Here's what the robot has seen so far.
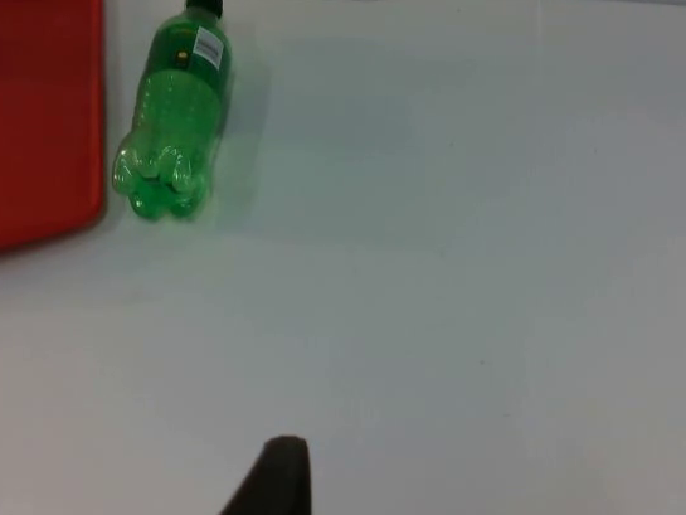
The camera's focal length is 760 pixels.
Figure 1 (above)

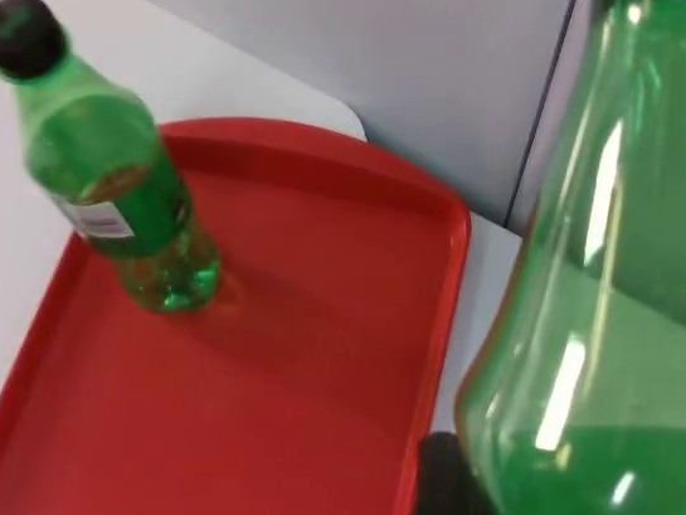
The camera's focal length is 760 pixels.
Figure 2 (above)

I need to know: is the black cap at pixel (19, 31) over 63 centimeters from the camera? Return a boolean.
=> false
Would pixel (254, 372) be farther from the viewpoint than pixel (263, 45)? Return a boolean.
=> false
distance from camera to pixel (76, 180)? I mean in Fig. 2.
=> I'd estimate 35.1 centimeters.
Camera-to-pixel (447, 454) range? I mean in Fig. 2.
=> It's 10.5 centimeters away.
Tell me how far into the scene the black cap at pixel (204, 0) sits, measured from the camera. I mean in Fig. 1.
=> Maybe 63.6 centimeters.
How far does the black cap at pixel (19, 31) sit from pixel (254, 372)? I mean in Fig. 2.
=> Roughly 25.2 centimeters.
